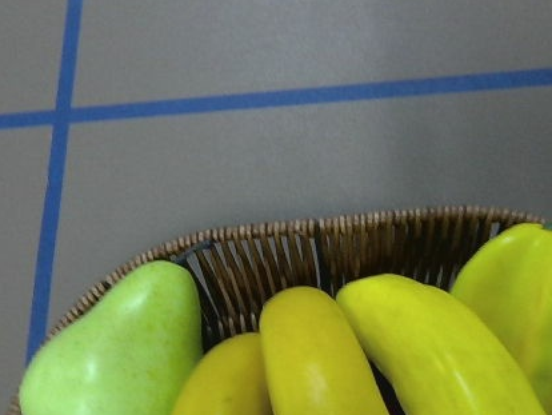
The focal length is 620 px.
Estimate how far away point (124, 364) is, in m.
0.240
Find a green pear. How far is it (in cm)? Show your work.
Pixel: (102, 387)
Endpoints: (55, 336), (180, 386)
Apparent size = √((180 − 55)² + (386 − 336)²) = 135 px
Real size ≈ 5.5 cm
Distance from the camera = focal length × real size / apparent size = 620 × 5.5 / 135 = 25.3 cm
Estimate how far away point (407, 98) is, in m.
0.335
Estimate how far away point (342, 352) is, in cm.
21.5
